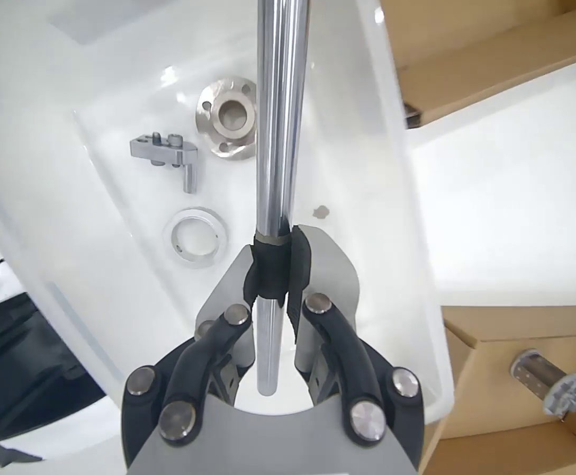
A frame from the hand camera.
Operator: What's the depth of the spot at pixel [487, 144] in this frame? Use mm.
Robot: 217
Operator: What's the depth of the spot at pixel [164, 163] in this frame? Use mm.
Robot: 195
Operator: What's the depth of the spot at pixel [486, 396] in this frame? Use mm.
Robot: 312
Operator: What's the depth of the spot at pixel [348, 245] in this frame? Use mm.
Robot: 234
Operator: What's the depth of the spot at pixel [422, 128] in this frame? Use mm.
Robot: 209
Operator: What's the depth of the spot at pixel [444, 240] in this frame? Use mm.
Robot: 242
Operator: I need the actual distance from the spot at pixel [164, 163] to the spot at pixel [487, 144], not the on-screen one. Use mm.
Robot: 279
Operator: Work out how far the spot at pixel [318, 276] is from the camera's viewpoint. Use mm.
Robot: 95
